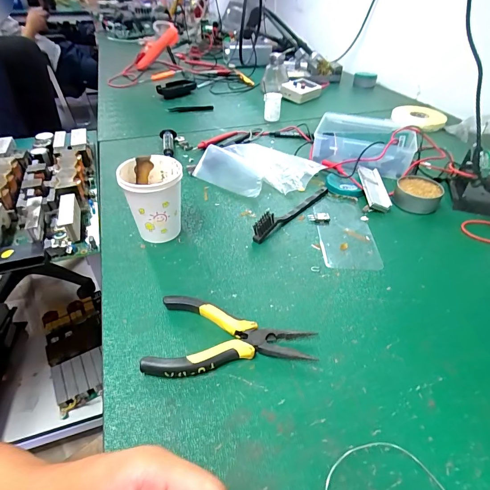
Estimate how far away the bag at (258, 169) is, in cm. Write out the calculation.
Edges: (201, 156), (306, 187)
Physical size parallel to the image plane ≈ 18.2 cm
Size in the image = √((306 − 201)² + (187 − 156)²) = 109 px
Focal length ≈ 330 px
Distance = focal length × physical size / size in the image = 330 × 18.2 / 109 = 55.1 cm
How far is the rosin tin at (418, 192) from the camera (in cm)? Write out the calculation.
Edges: (393, 194), (443, 194)
Physical size parallel to the image plane ≈ 7.6 cm
Size in the image = 443 − 393 = 50 px
Distance = focal length × physical size / size in the image = 330 × 7.6 / 50 = 50.2 cm
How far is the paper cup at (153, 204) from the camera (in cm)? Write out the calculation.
Edges: (154, 154), (154, 243)
Physical size parallel to the image plane ≈ 11.2 cm
Size in the image = 243 − 154 = 89 px
Distance = focal length × physical size / size in the image = 330 × 11.2 / 89 = 41.5 cm
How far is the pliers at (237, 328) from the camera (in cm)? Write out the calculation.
Edges: (140, 359), (316, 358)
Physical size parallel to the image plane ≈ 16.7 cm
Size in the image = √((316 − 140)² + (359 − 358)²) = 176 px
Distance = focal length × physical size / size in the image = 330 × 16.7 / 176 = 31.3 cm
